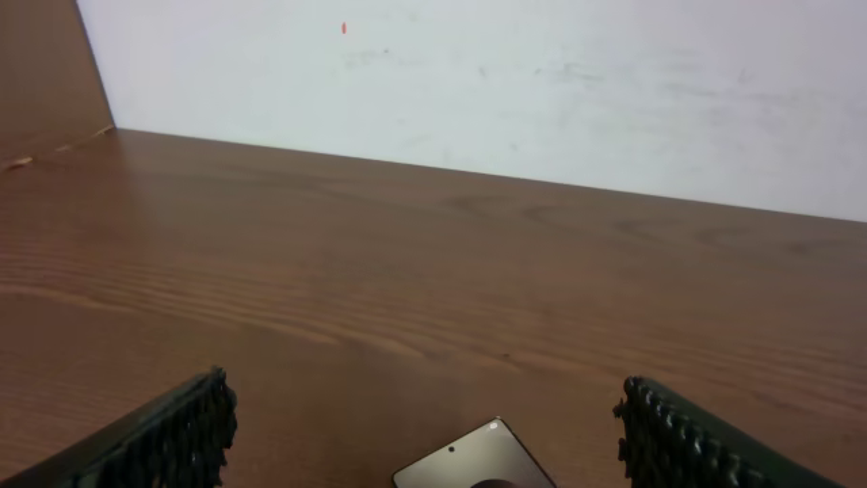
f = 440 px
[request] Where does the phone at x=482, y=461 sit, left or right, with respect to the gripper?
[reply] Right.
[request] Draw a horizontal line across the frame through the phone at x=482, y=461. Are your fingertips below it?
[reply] No.
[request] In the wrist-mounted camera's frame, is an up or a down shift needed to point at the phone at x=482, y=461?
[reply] Down.
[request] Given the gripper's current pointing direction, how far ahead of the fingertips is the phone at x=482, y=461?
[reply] Approximately 9.6 cm.
